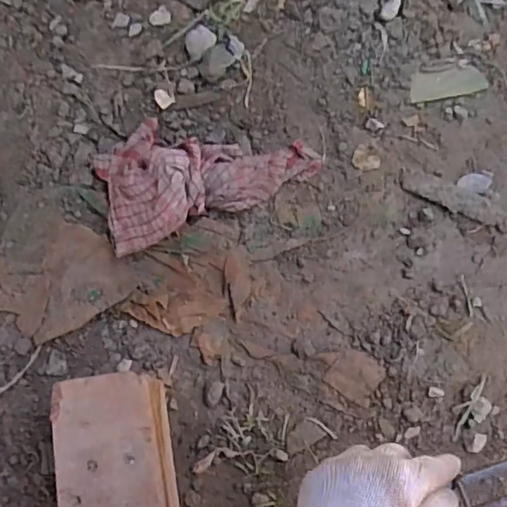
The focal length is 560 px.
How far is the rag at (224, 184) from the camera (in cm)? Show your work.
Edges: (110, 237), (320, 155)
Actual size: about 25.4 cm
Size in pixels = sqrt((320 - 110)^2 + (237 - 155)^2) = 225 px
Distance from the camera = focal length * actual size / size in pixels = 560 * 25.4 / 225 = 63.2 cm
